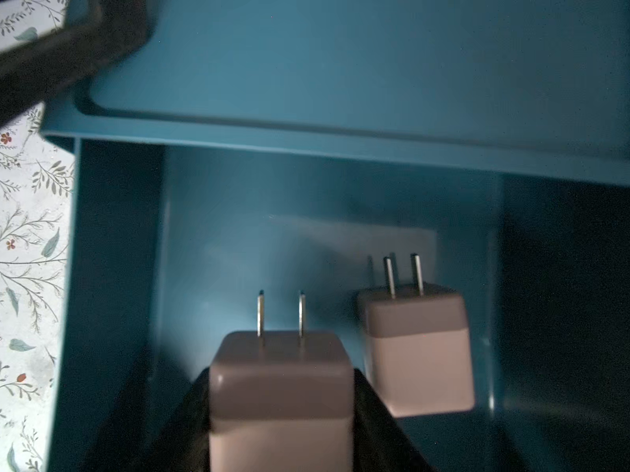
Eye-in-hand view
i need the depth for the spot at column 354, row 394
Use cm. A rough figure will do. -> Around 9 centimetres.
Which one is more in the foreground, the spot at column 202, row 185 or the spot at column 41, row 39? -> The spot at column 41, row 39.
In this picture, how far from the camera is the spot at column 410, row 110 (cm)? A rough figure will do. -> Around 8 centimetres.
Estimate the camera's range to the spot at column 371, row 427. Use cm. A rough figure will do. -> Around 7 centimetres.
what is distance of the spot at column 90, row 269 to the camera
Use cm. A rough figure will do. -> Around 9 centimetres.
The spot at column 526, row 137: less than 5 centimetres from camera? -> No.
